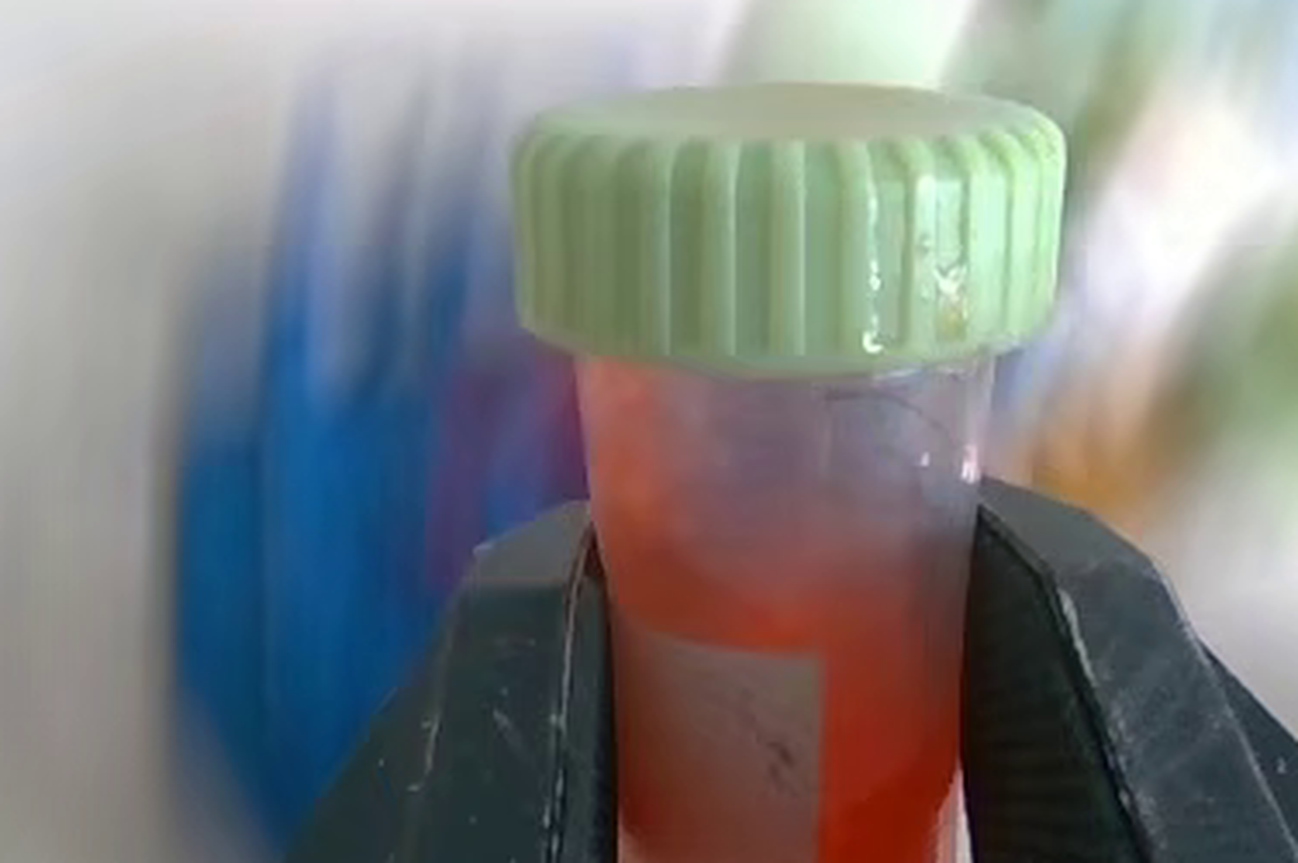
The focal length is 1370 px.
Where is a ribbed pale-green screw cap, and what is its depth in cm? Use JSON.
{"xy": [778, 229], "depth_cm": 7.1}
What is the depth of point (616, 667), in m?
0.086
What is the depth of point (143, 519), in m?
0.227
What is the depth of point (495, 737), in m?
0.069
